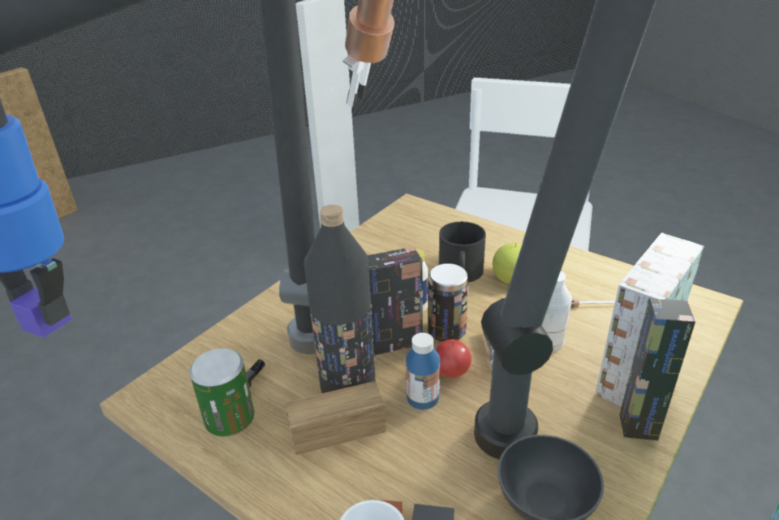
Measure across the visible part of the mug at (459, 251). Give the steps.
Actual span: about 8.5 cm
Edges: (439, 251), (485, 252)
Span in pixels = sqrt((485 - 439)^2 + (252 - 251)^2) = 46 px
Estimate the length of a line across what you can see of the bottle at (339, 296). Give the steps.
Actual span: about 8.3 cm
Edges: (309, 301), (369, 293)
Span in pixels = sqrt((369 - 309)^2 + (301 - 293)^2) = 61 px
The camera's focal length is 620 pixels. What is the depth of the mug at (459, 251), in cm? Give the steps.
Depth = focal length * actual span / span in pixels = 620 * 8.5 / 46 = 114.6 cm
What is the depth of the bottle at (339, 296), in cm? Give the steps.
Depth = focal length * actual span / span in pixels = 620 * 8.3 / 61 = 84.4 cm
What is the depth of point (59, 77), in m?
3.17
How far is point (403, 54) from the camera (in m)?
4.02
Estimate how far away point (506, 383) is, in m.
0.79
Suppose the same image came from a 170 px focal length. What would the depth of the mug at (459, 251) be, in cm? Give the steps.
Depth = focal length * actual span / span in pixels = 170 * 8.5 / 46 = 31.4 cm
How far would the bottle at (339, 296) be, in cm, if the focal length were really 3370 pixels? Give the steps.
Depth = focal length * actual span / span in pixels = 3370 * 8.3 / 61 = 458.5 cm
